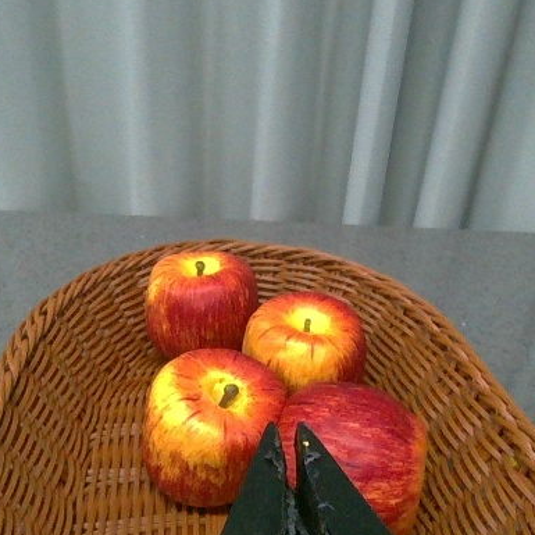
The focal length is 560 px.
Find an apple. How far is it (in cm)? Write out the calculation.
Pixel: (214, 399)
Edge pixels: (165, 493), (239, 354)
Size in the image = √((239 − 165)² + (493 − 354)²) = 157 px
True size ≈ 7.2 cm
Depth = focal length × true size ÷ size in the image = 560 × 7.2 ÷ 157 = 25.7 cm
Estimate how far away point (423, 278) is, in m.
0.507
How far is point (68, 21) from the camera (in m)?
0.553
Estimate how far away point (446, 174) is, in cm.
58.8
